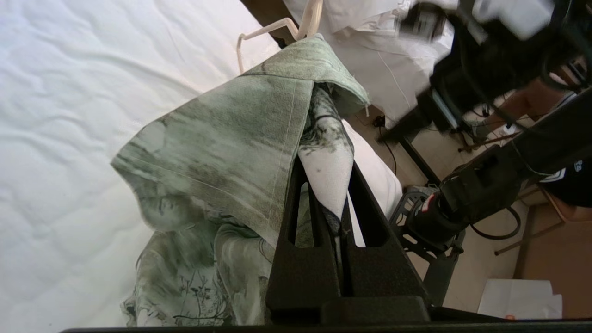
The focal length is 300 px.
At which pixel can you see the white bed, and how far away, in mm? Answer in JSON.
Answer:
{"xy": [69, 115], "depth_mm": 442}

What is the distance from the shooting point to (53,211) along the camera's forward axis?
403 mm

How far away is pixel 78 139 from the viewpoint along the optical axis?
1.443 ft

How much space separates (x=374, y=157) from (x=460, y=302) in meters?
1.251

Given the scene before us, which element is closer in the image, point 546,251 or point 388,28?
point 388,28

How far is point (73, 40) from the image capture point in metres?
0.472

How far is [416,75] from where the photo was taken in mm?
1043

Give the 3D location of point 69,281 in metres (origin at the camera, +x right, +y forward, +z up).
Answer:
(-0.298, 0.388, -0.144)

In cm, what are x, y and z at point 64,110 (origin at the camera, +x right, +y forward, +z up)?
(-34.6, 44.1, 9.0)

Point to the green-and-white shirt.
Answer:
[231,153]

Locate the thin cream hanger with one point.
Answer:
(266, 29)

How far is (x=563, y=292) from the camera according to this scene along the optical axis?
1361 millimetres

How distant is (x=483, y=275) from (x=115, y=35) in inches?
74.43

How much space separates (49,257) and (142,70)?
31.5 cm

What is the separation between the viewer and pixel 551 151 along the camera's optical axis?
1.280ft

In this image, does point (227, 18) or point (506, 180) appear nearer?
point (506, 180)

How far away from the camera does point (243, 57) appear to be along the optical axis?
0.603 m

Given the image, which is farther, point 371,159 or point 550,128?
point 371,159

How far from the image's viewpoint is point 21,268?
373 millimetres

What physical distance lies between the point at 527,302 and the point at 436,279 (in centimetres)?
119.4
